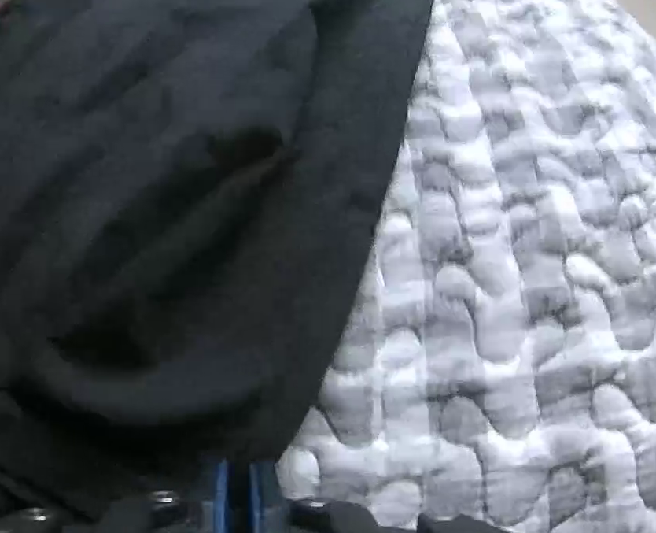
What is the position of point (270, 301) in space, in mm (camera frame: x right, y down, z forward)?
(-20, 12, 205)

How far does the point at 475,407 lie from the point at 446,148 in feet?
0.38

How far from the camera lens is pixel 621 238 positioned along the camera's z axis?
19.1 cm

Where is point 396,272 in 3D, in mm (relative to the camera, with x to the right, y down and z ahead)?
(24, 2, 204)

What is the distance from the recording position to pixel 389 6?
31.7cm

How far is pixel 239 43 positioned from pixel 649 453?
0.932 ft

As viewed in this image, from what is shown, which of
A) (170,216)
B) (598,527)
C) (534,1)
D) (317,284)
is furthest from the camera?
(534,1)

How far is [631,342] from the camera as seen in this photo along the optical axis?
167mm

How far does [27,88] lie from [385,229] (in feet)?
1.01

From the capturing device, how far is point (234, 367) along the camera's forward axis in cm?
18.6

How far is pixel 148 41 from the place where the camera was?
1.188ft

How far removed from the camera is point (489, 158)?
0.23 meters

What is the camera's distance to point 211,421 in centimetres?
16.4

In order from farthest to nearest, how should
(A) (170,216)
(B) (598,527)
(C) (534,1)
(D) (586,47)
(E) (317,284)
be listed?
(C) (534,1) → (D) (586,47) → (A) (170,216) → (E) (317,284) → (B) (598,527)

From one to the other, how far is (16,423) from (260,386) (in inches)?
3.35

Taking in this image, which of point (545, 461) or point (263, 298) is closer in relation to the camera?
point (545, 461)

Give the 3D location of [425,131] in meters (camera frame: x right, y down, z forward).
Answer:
(0.043, -0.059, 0.247)

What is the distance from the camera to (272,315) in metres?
0.20

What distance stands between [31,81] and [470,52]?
30.9 cm

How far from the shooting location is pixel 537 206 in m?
0.21

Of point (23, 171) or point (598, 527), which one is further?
point (23, 171)

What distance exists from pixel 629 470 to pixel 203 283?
0.16 m

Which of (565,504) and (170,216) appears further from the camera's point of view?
(170,216)
